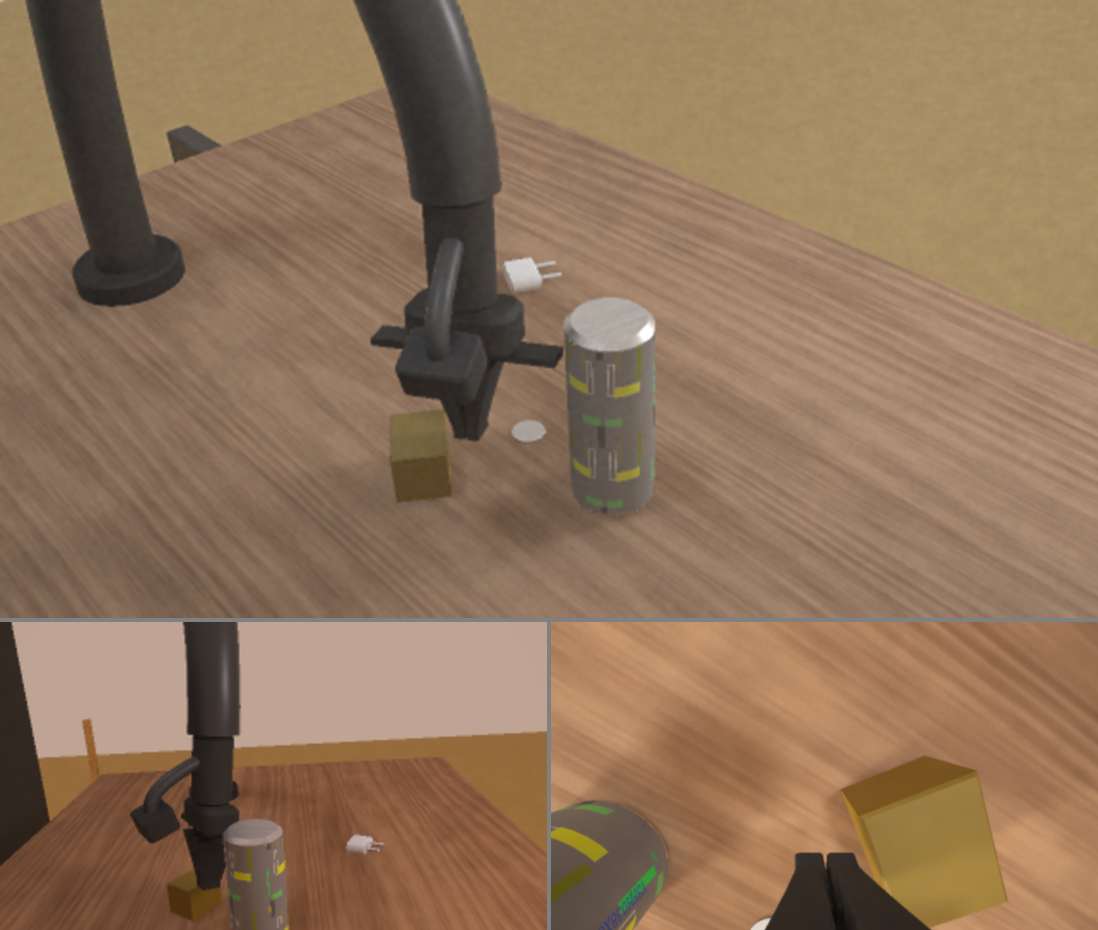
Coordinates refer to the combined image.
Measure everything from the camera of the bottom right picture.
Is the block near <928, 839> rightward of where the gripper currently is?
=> Yes.
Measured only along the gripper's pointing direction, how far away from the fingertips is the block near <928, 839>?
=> 6 mm.
